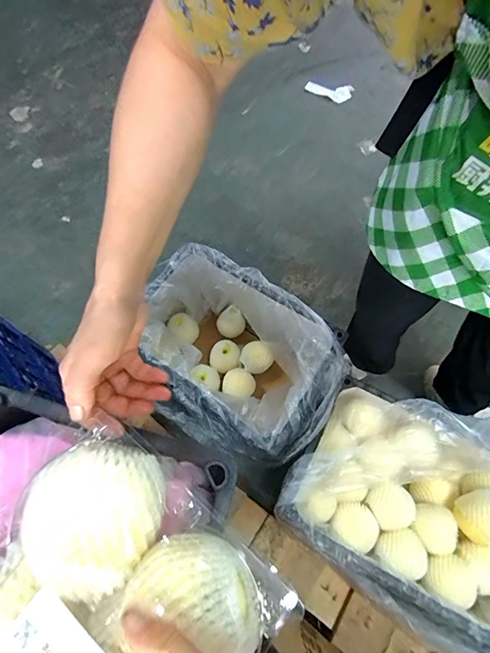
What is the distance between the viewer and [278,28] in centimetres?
24.7

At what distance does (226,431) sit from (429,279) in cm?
51.2

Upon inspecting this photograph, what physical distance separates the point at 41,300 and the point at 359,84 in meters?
1.648

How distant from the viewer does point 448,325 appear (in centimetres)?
118.3

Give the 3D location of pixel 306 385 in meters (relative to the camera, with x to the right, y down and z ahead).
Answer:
(0.139, 0.134, 0.849)

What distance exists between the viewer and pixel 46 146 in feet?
4.856

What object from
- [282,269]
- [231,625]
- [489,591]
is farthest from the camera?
[282,269]

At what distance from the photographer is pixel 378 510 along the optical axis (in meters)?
0.802

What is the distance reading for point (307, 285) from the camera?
4.157 ft

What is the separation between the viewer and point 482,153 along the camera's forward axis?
1.370ft

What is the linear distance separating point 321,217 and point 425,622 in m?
1.219

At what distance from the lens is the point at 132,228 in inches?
11.11

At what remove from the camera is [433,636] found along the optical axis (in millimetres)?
718

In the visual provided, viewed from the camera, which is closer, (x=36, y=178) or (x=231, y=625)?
(x=231, y=625)

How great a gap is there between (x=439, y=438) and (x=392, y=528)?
0.216 metres

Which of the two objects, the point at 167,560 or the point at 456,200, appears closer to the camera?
the point at 167,560

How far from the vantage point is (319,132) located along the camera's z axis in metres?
1.597

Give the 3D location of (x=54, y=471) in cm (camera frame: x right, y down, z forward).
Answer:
(-13.1, 10.0, 24.8)

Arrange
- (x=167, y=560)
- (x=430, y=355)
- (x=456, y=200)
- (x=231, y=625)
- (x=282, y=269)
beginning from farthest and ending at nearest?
1. (x=282, y=269)
2. (x=430, y=355)
3. (x=456, y=200)
4. (x=167, y=560)
5. (x=231, y=625)

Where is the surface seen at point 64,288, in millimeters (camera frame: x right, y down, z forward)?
(-628, -134, 1251)

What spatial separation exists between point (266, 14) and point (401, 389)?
3.552 ft

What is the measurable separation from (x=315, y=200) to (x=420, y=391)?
82.5 cm

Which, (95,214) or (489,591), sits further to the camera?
(95,214)
